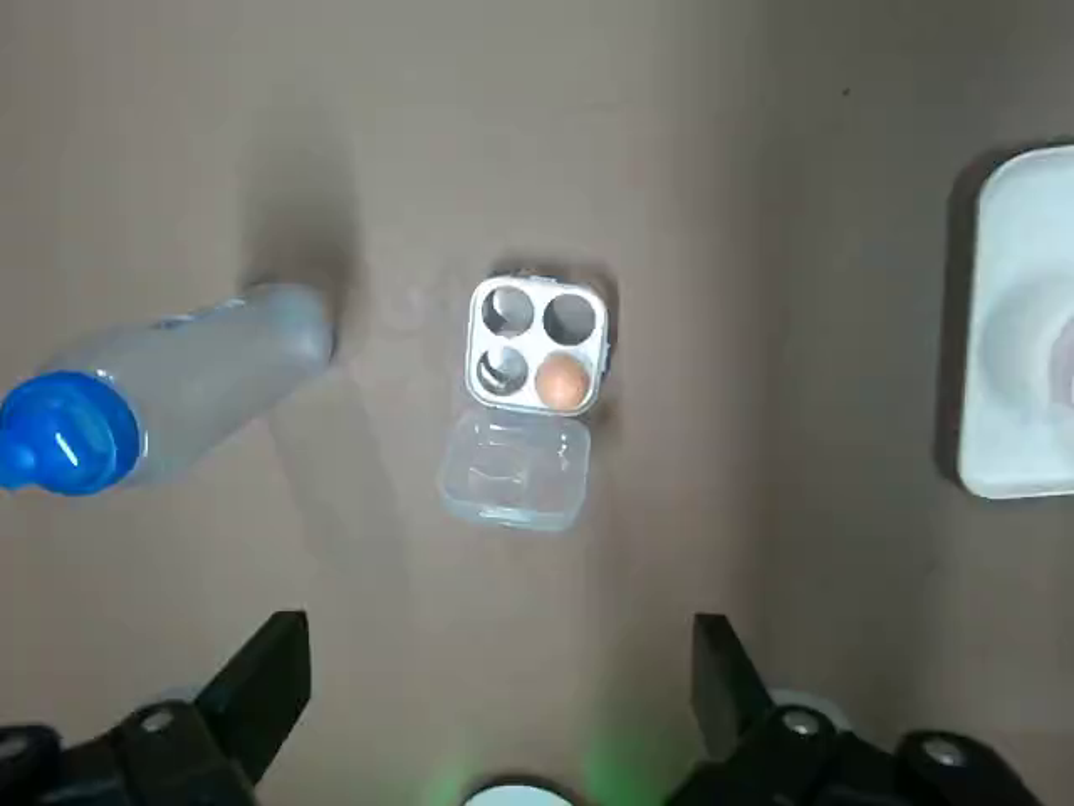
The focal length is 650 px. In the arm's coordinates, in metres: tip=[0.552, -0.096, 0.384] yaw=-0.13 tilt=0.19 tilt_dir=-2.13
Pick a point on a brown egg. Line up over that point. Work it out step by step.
Brown egg: pixel (561, 382)
Going straight down, the gripper lands at: (575, 336)
Offset right in the picture ≈ -0.009 m
Offset up in the picture ≈ -0.027 m
Picture right, in the arm's axes = (cos(yaw), sin(yaw)) = (cos(-0.13), sin(-0.13)) = (0.992, -0.130)
Picture up, in the arm's axes = (-sin(yaw), cos(yaw)) = (0.130, 0.992)
Move = offset right * picture right + offset up * picture up = -0.009 * (0.992, -0.130) + (-0.027) * (0.130, 0.992) = (-0.012, -0.026) m
Goal = tip + move = (0.552, -0.096) + (-0.012, -0.026) = (0.540, -0.122) m
Length of the move = sqrt((-0.012)^2 + (-0.026)^2) = 0.029 m
Lined up before the move (within 0.02 m)? 0.029 >= 0.02, so no
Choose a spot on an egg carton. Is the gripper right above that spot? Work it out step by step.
Egg carton: pixel (527, 319)
Going straight down, the gripper lands at: (575, 336)
Offset right in the picture ≈ -0.037 m
Offset up in the picture ≈ 0.013 m
Picture right, in the arm's axes = (cos(yaw), sin(yaw)) = (cos(-0.13), sin(-0.13)) = (0.992, -0.130)
Picture up, in the arm's axes = (-sin(yaw), cos(yaw)) = (0.130, 0.992)
Move = offset right * picture right + offset up * picture up = -0.037 * (0.992, -0.130) + 0.013 * (0.130, 0.992) = (-0.035, 0.018) m
Goal = tip + move = (0.552, -0.096) + (-0.035, 0.018) = (0.517, -0.078) m
Length of the move = sqrt((-0.035)^2 + 0.018^2) = 0.039 m
Lined up (within 0.02 m)? 0.039 >= 0.02, so no
